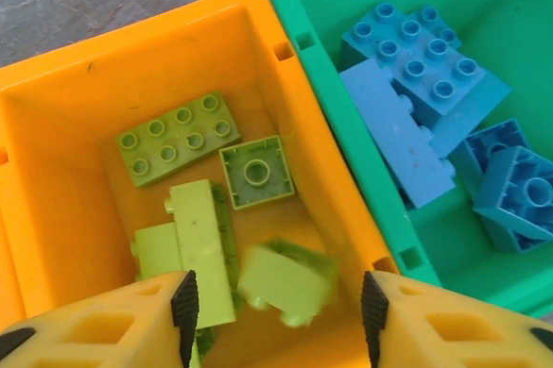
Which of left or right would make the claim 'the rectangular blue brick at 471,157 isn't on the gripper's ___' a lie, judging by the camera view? Right.
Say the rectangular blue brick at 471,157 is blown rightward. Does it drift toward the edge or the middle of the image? The edge.
